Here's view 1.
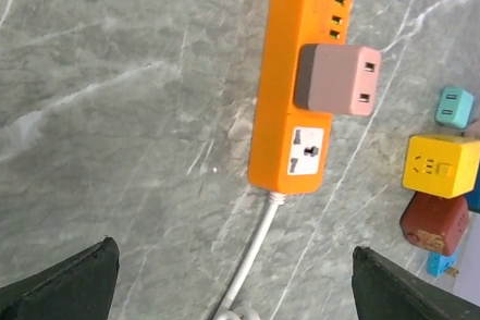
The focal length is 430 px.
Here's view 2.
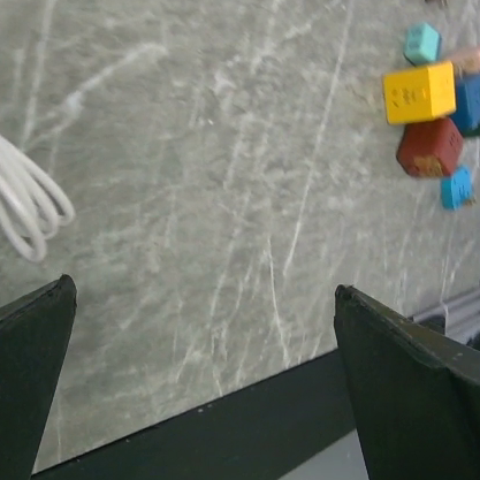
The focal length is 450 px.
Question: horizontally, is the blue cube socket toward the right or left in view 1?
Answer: right

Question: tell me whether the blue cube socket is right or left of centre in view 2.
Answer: right

